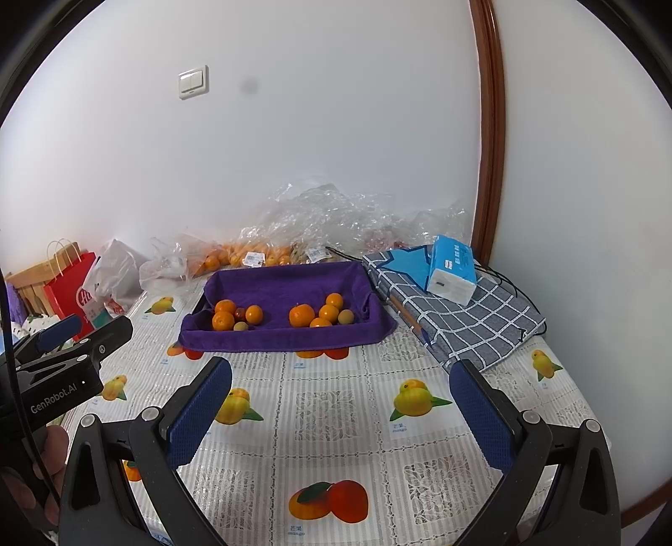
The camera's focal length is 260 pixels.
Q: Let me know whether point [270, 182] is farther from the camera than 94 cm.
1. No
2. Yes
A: 1
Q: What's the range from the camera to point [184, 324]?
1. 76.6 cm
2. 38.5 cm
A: 2
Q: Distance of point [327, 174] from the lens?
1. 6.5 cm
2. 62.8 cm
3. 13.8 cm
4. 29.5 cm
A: 2
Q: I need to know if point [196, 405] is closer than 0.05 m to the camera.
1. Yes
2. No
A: 2
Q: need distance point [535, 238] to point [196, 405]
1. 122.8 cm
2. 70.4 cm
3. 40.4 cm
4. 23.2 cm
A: 2
